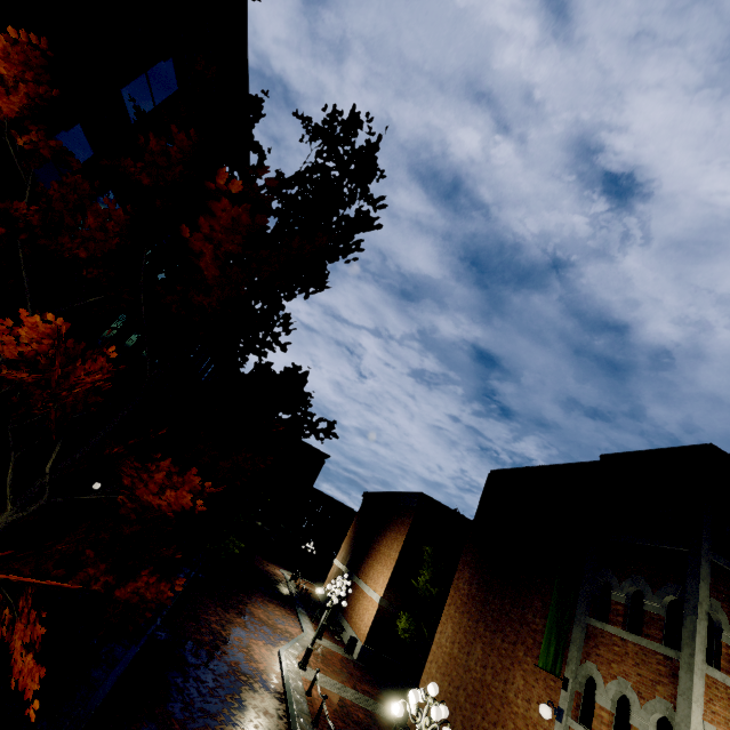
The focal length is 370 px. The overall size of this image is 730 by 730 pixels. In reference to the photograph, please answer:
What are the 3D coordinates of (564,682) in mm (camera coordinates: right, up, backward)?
(5621, -8923, -10312)

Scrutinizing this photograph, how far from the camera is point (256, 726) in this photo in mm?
10856

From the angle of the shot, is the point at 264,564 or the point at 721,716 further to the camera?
the point at 264,564

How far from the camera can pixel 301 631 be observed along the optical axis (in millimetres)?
21954

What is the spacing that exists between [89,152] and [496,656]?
1921 centimetres

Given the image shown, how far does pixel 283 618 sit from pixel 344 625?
5.31 m

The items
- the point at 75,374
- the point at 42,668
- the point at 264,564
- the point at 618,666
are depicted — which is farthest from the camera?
the point at 264,564

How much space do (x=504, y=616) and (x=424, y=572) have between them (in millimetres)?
7515

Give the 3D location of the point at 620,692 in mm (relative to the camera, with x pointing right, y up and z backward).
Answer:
(6419, -8218, -9203)

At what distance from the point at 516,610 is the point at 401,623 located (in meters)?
10.1

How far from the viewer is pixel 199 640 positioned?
14.1 m

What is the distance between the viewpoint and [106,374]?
3999 mm

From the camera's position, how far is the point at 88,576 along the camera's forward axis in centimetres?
451

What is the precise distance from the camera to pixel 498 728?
11456 mm

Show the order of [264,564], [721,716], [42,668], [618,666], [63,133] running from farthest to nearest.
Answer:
[264,564]
[618,666]
[721,716]
[63,133]
[42,668]

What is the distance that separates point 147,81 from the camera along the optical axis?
339 inches

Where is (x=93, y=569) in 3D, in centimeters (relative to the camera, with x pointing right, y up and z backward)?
(-335, -252, -451)

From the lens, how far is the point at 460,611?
15853mm

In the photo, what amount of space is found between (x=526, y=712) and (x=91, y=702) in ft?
38.1

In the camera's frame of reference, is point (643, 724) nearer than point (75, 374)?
No

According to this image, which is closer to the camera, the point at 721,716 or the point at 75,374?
the point at 75,374

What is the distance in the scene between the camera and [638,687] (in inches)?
350

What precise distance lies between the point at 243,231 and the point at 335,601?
17481mm
